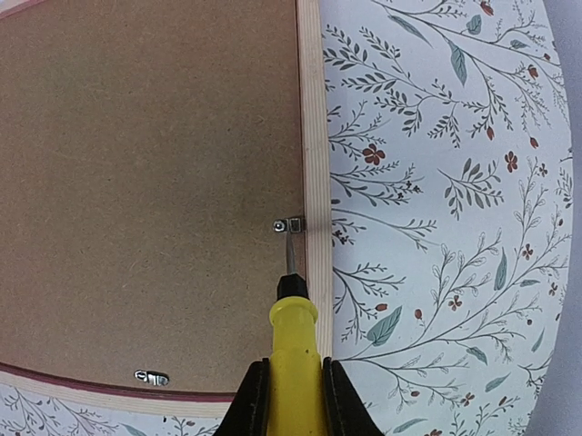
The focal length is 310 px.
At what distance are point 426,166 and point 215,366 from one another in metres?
0.194

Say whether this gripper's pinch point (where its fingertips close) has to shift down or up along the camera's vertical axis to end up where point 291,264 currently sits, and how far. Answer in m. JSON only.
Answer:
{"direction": "up", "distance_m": 0.025}

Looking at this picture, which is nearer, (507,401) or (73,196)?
(73,196)

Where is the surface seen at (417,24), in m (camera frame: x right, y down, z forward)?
(0.099, -0.151, 0.198)

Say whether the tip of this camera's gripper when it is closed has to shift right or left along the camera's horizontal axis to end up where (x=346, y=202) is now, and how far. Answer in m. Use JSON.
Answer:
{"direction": "right", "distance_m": 0.033}

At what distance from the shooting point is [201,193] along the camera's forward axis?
0.172 metres

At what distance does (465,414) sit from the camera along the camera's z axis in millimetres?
214

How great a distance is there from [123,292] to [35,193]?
0.311 feet

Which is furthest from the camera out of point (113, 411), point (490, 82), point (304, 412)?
point (490, 82)

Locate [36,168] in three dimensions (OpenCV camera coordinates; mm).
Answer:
(-174, -33, 160)

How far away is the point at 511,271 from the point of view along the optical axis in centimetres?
21.2

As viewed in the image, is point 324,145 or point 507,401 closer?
point 324,145

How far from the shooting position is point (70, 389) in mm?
160

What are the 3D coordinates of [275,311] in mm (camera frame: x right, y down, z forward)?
(-6, 36, 114)

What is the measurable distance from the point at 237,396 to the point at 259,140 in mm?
138

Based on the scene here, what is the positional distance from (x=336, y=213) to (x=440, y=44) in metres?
0.161

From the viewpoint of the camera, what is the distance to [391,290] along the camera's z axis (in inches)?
7.89

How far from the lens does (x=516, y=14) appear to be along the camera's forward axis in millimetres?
210

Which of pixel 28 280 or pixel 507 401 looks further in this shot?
pixel 507 401

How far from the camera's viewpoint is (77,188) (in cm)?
16.4

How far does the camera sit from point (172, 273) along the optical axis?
6.77 inches

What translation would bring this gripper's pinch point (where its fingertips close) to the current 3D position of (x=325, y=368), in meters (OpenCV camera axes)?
(0.008, -0.008, -0.010)

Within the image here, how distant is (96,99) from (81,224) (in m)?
0.081

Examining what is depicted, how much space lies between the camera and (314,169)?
0.567 feet

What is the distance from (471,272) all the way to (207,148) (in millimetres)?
206

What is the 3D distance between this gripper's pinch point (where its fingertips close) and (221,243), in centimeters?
9.8

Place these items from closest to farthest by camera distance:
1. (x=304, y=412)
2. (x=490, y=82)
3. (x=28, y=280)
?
(x=304, y=412)
(x=28, y=280)
(x=490, y=82)
